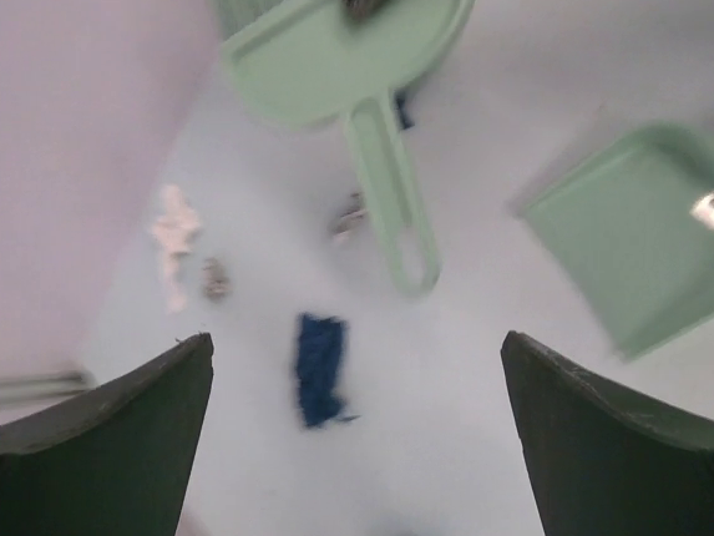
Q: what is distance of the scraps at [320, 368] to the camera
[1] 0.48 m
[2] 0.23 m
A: [1]
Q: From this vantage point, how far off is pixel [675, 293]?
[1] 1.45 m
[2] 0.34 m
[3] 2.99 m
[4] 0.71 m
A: [2]
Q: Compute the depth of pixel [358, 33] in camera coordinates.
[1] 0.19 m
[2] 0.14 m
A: [1]
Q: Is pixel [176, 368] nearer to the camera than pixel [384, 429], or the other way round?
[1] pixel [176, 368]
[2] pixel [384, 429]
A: [1]
